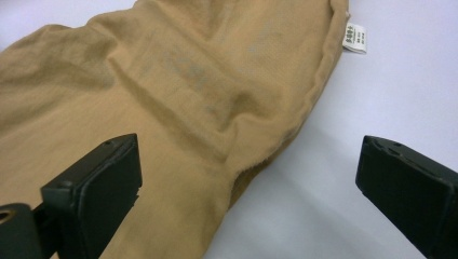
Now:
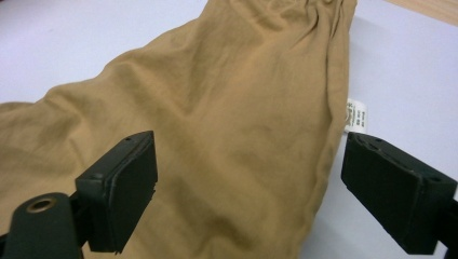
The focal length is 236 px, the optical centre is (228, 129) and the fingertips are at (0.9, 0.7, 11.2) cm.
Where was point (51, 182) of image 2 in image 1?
[94, 95]
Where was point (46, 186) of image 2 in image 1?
[90, 97]
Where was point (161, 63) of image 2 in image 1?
out of view
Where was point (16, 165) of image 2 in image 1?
[66, 79]
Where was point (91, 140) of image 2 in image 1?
[127, 56]
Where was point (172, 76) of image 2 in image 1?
[193, 7]
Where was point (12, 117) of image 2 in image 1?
[63, 34]
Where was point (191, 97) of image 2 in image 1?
[211, 25]
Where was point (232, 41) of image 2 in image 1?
out of view
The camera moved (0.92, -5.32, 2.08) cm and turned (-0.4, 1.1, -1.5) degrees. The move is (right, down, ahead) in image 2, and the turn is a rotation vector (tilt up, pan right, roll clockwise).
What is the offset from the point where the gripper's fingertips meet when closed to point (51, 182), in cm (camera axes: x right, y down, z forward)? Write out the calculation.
Match in image 1: (94, 95)
Lens distortion: small
Without the rotation = (94, 95) rotated by (0.4, -1.1, 1.5) degrees = (89, 89)
Disparity in y = 89 - 182 = -93 px
Pixels from centre = 89 - 129 = -40 px
Depth = (focal length * move down - pixels from centre * move ahead) / disparity = (236 * (-5.32) - (-40) * 2.08) / (-93) = (-1255.52 - (-83.2)) / (-93) = -1172.32 / (-93) = 12.6 cm
Right of the camera ≈ -9.6 cm
Down from the camera ≈ 2.9 cm
From the fingertips = (right, down, depth) - fingertips = (-9.6, 2.9, 12.6) - (0.9, 0.7, 11.2) = (-10.5, 2.2, 1.4) cm
Is that point where the fingertips would close? no
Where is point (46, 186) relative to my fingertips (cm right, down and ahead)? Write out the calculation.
Match in image 1: (90, 97)
Lens distortion: small
Without the rotation = (90, 97) rotated by (0.4, -1.1, 1.5) degrees = (85, 91)
Disparity in y = 91 - 186 = -95 px
Pixels from centre = 91 - 129 = -38 px
Depth = (focal length * move down - pixels from centre * move ahead) / disparity = (236 * (-5.32) - (-38) * 2.08) / (-95) = (-1255.52 - (-79.04)) / (-95) = -1176.48 / (-95) = 12.4 cm
Right of the camera = (x - centre x) * depth / focal length = (46 - 228) * 12.4 / 236 = -9.6 cm
Down from the camera = (y - centre y) * depth / focal length = (186 - 129) * 12.4 / 236 = 3.0 cm
From the fingertips = (right, down, depth) - fingertips = (-9.6, 3.0, 12.4) - (0.9, 0.7, 11.2) = (-10.5, 2.3, 1.2) cm
Is that point where the fingertips would close? no
